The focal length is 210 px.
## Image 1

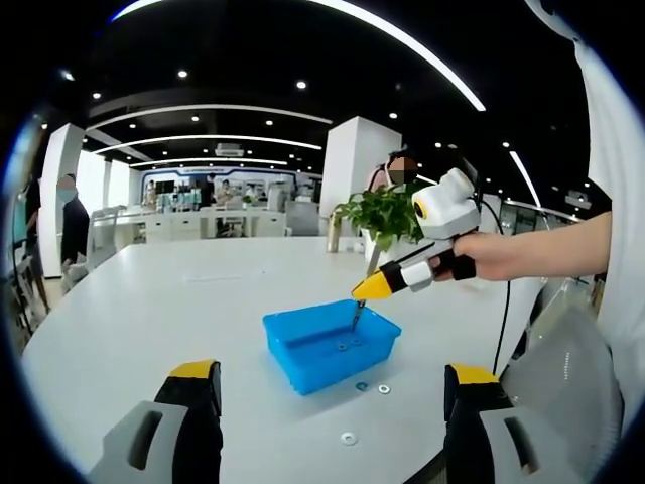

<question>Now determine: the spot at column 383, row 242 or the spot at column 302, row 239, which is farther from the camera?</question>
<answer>the spot at column 302, row 239</answer>
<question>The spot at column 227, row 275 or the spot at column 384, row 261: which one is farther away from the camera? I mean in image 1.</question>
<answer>the spot at column 384, row 261</answer>
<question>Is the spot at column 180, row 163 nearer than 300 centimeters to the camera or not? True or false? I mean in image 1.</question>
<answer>false</answer>
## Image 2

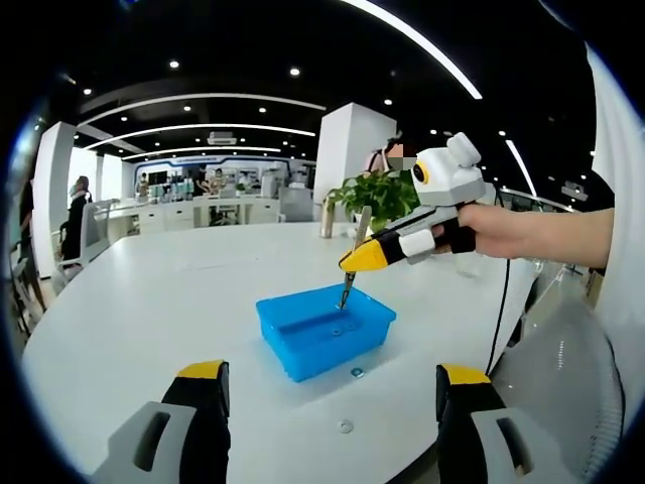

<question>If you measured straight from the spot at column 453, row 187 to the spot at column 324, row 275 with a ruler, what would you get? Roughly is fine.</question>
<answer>40 centimeters</answer>
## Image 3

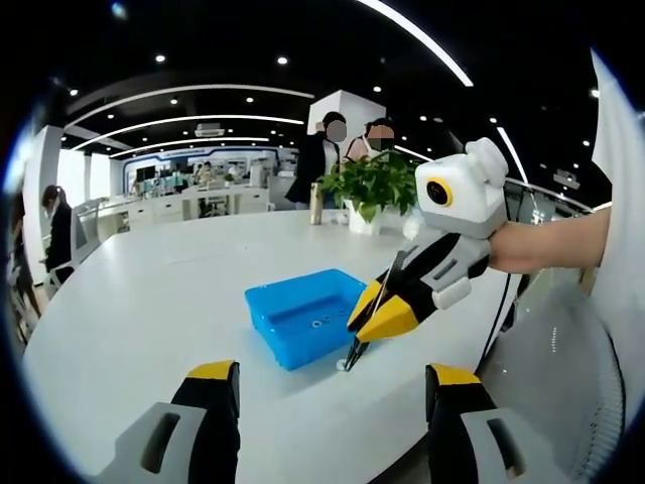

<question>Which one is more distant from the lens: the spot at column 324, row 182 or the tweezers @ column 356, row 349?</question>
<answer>the spot at column 324, row 182</answer>
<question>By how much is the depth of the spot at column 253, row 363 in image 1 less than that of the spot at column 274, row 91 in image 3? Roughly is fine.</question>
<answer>229 centimeters</answer>
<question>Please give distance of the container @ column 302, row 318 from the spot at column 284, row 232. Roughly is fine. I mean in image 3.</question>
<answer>51 centimeters</answer>
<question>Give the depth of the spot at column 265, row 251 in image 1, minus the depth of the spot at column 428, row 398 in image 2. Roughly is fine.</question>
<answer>63 centimeters</answer>
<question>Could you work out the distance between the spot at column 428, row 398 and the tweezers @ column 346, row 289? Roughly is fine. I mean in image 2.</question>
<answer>18 centimeters</answer>
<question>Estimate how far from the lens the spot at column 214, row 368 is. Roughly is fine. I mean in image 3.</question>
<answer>9 centimeters</answer>
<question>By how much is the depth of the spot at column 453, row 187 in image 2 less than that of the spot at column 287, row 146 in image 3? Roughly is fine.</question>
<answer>431 centimeters</answer>
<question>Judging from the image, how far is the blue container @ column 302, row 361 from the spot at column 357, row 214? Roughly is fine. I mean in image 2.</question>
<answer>65 centimeters</answer>
